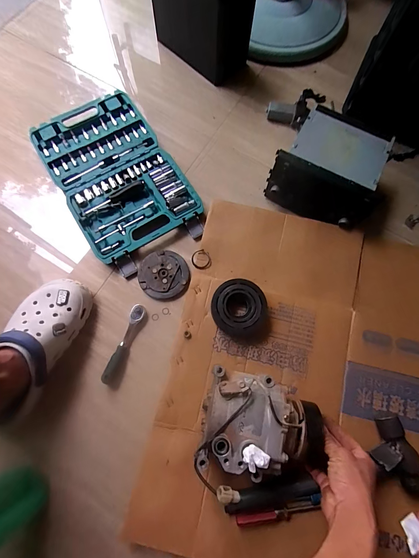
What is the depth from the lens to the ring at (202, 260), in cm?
57.1
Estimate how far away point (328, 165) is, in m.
0.53
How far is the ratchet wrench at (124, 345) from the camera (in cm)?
52.6
